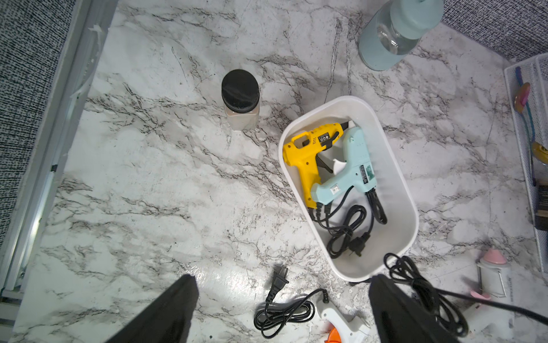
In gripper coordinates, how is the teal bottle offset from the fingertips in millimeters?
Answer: 167 to the right, 147 up, 257 forward
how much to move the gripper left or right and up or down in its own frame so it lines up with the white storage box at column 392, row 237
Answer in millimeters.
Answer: 186 to the right, 141 down
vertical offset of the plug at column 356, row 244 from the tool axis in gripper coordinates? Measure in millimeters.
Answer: 159 down
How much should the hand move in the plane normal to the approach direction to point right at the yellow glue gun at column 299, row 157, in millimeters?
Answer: 30 to the right, 20 down
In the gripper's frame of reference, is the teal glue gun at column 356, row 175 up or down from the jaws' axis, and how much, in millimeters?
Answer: 48 down
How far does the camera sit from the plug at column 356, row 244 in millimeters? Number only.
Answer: 327
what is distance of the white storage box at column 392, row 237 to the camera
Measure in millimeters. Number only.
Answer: 317
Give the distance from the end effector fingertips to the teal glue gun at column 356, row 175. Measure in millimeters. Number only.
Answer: 242
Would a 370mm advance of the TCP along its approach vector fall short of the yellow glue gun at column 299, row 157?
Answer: nope
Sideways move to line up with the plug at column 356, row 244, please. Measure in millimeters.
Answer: 131 to the right
